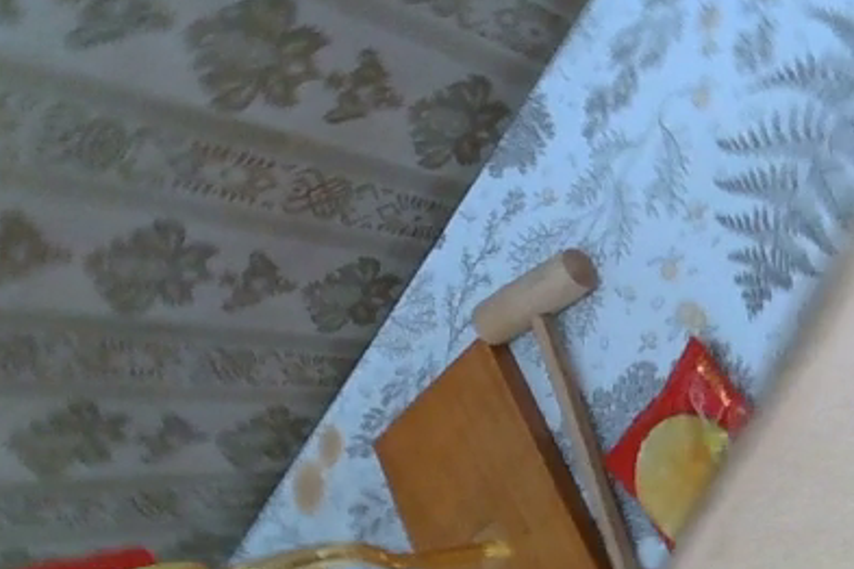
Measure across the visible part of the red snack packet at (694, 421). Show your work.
Physical size ≈ 7.3 cm
Endpoints: (638, 500), (726, 378)
Apparent size = √((726 - 638)² + (500 - 378)²) = 150 px
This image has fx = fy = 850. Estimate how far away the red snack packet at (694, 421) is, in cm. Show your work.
Depth = focal length × physical size / apparent size = 850 × 7.3 / 150 = 41.4 cm
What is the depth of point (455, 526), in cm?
49.1
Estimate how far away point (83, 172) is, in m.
0.416
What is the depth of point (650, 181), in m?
0.447
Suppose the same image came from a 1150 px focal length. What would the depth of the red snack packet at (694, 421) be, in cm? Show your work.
Depth = focal length × physical size / apparent size = 1150 × 7.3 / 150 = 56.0 cm
